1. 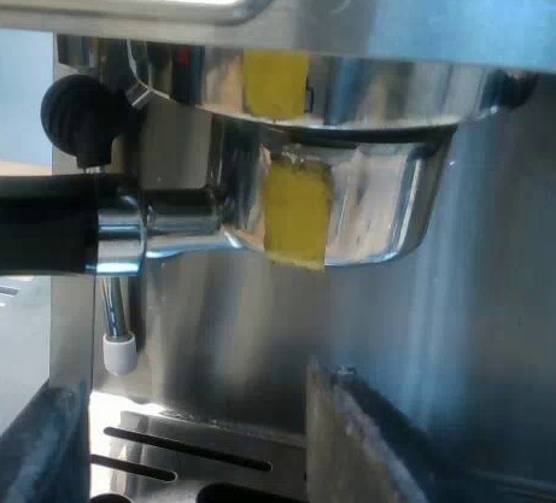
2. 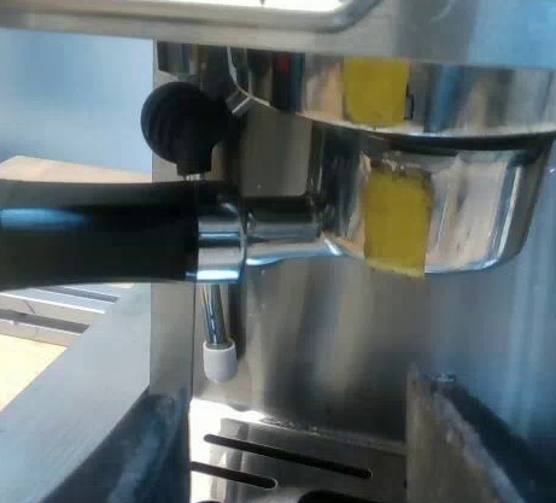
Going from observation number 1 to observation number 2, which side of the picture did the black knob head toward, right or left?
right
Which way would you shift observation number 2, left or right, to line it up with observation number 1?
left
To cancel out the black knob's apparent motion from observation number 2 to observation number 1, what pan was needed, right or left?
left
